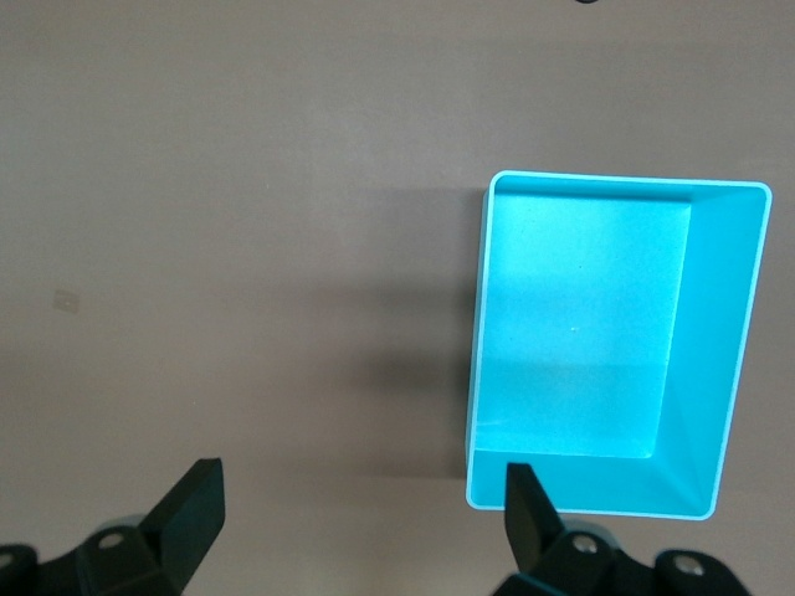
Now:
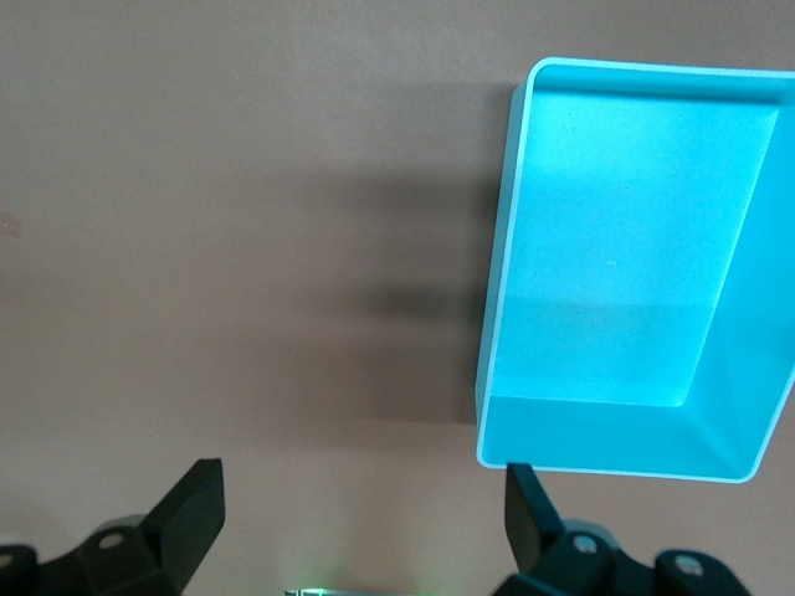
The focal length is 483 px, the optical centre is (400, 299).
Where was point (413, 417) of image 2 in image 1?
[409, 473]
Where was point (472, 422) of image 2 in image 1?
[463, 476]
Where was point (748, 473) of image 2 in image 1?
[708, 511]
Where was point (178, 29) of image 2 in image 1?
[224, 151]
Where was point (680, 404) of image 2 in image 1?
[649, 455]
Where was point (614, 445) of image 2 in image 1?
[588, 490]
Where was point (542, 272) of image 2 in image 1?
[516, 338]
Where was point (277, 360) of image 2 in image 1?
[289, 420]
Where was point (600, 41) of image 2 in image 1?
[548, 157]
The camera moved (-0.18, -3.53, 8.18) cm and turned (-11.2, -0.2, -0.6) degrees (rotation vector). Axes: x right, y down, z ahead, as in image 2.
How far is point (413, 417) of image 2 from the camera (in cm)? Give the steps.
Same point in image 1: (409, 473)
Lens distortion: small
With the camera's turn undone = (409, 473) rotated by (11.2, 0.2, 0.6) degrees = (409, 372)
Disparity in y = 372 - 417 = -45 px
Pixels from centre = 372 - 299 = 73 px
Depth = (focal length * move down - pixels from centre * move ahead) / disparity = (483 * (-3.53) - 73 * 8.18) / (-45) = (-1704.99 - 597.14) / (-45) = -2302.13 / (-45) = 51.2 cm
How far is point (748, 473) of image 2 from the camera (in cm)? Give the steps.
Same point in image 1: (708, 511)
Lens distortion: small
With the camera's turn undone = (708, 511) rotated by (11.2, 0.2, 0.6) degrees = (689, 409)
Disparity in y = 409 - 473 = -64 px
Pixels from centre = 409 - 299 = 110 px
Depth = (focal length * move down - pixels from centre * move ahead) / disparity = (483 * (-3.53) - 110 * 8.18) / (-64) = (-1704.99 - 899.8) / (-64) = -2604.79 / (-64) = 40.7 cm
